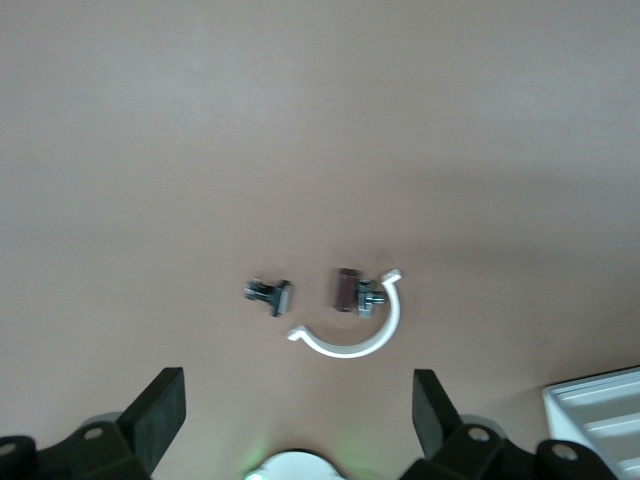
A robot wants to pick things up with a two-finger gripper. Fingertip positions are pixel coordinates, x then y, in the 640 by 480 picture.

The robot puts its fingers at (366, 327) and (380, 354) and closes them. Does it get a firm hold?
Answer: Yes

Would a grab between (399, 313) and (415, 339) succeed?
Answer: No

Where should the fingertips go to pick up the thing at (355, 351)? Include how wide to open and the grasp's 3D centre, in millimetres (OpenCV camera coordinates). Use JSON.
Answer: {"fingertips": [[367, 331], [378, 351]], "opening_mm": 41, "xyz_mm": [80, 156, 623]}

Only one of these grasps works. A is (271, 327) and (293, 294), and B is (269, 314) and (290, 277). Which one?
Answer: B

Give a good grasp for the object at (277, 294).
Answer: [[267, 313], [282, 275]]

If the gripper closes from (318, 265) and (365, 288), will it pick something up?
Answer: No

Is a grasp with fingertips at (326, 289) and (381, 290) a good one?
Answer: No

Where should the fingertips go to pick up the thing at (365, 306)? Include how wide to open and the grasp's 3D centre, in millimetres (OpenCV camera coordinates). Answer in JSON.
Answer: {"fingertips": [[354, 266], [354, 315]], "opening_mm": 83, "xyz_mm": [48, 73, 598]}

